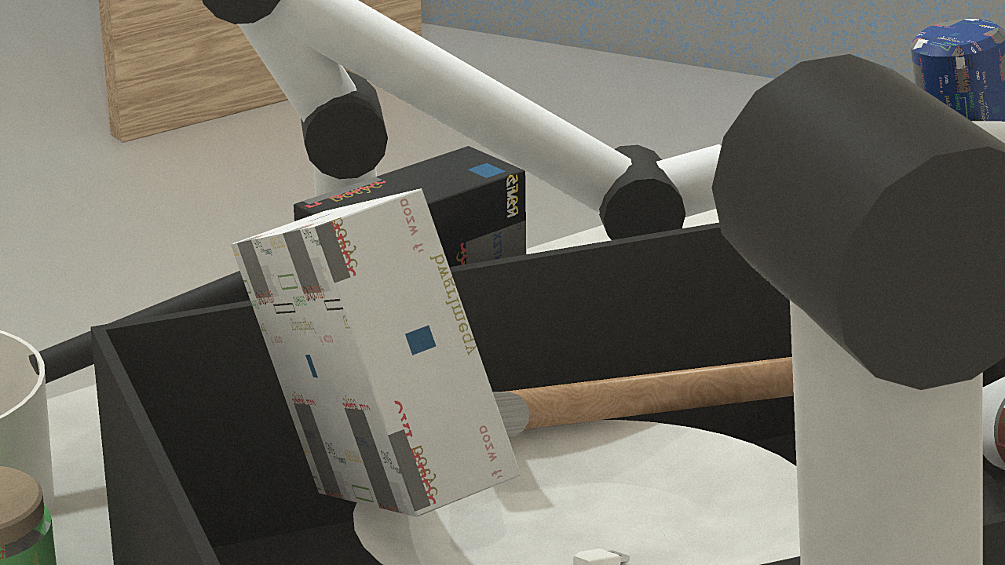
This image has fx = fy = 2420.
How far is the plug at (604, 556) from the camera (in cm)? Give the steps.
Real size ≈ 3.2 cm
Edge pixels: (574, 556), (629, 556)
Size in pixels = 629 − 574 = 55 px
Distance from the camera = focal length × real size ÷ size in pixels = 2420 × 3.2 ÷ 55 = 140.8 cm
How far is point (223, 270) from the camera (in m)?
3.747
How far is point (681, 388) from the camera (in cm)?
150.5
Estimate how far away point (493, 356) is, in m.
1.571
